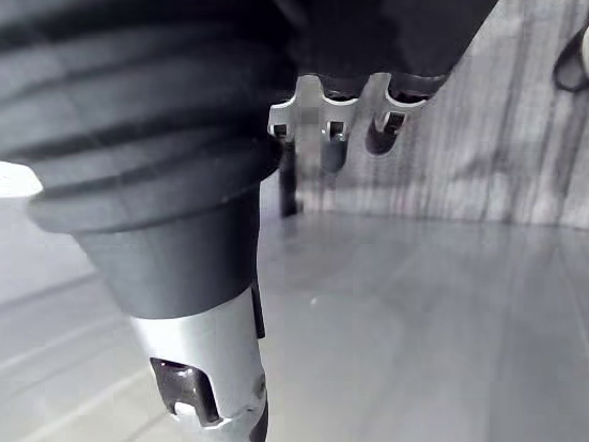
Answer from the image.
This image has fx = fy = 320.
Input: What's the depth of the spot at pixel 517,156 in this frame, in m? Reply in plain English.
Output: In this image, the depth of the spot at pixel 517,156 is roughly 0.568 metres.
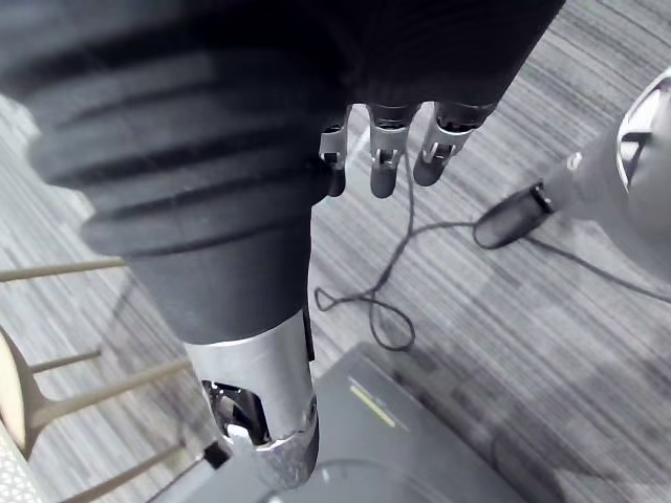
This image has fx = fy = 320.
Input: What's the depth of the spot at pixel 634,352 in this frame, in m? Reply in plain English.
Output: In this image, the depth of the spot at pixel 634,352 is roughly 0.485 metres.
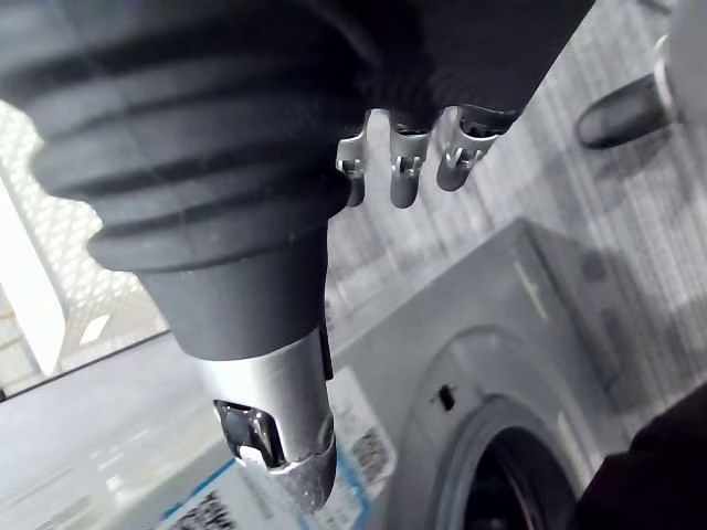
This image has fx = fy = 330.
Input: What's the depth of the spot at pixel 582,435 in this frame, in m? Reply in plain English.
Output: In this image, the depth of the spot at pixel 582,435 is roughly 0.435 metres.
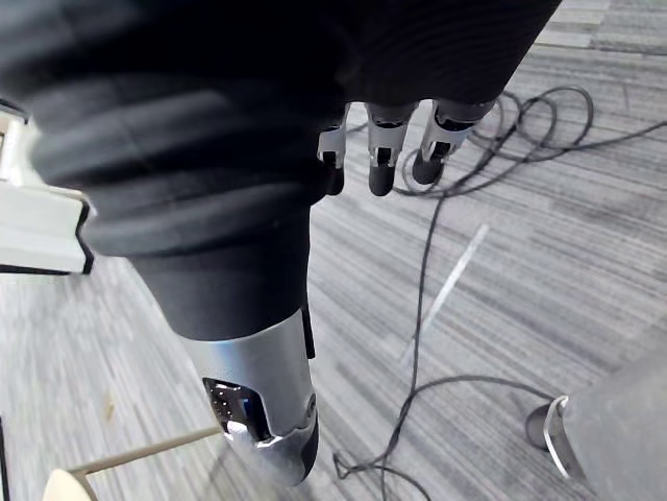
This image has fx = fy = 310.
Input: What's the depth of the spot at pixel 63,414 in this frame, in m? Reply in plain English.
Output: In this image, the depth of the spot at pixel 63,414 is roughly 1.810 metres.
